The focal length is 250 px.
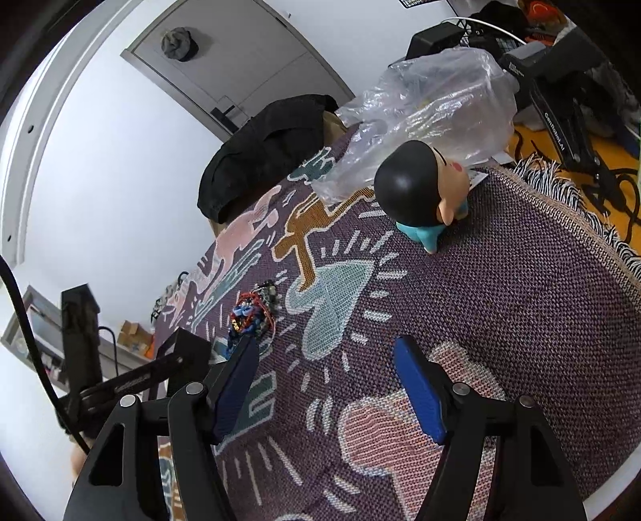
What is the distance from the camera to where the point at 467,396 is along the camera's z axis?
6.7cm

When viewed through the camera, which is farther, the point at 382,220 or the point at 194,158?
the point at 194,158

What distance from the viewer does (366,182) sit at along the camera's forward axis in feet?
0.730

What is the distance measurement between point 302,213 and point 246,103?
141.6 cm

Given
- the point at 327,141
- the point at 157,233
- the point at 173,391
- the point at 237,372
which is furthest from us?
the point at 157,233

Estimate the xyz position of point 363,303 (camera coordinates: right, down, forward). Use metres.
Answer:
(0.034, 0.023, 0.209)

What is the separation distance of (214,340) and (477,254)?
1.184 feet

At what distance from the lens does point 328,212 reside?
12.92 inches

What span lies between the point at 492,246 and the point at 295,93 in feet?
5.449

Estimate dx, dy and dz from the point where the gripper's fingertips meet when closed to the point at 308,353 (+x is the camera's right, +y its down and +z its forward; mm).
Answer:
(-16, 34, 90)

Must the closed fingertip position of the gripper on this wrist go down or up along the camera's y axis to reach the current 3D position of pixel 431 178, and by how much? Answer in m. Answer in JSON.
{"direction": "up", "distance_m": 0.096}

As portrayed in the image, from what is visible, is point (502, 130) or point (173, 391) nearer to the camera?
point (502, 130)

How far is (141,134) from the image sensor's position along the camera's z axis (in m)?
1.128

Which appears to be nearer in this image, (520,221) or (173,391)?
(520,221)

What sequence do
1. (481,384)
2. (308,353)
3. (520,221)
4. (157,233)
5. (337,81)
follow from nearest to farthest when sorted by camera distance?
(481,384), (520,221), (308,353), (337,81), (157,233)

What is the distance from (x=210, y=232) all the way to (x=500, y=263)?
75.50 inches

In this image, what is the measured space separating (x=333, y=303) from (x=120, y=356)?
10.038 ft

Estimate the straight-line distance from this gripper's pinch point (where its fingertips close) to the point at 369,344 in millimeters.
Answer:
65

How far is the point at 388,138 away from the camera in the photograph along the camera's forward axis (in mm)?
177

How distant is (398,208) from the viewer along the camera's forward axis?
0.155 m

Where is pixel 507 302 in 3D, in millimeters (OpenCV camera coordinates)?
(120, 18, 129)

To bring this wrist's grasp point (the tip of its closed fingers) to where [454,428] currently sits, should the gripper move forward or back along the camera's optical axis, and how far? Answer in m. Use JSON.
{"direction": "back", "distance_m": 0.075}

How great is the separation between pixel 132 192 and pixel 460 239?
2.020 meters

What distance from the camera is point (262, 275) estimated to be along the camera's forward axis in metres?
0.355

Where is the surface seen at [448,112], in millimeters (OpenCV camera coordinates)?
(95, -125, 140)

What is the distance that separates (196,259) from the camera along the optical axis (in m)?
1.842

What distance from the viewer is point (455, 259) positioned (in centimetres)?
17.1
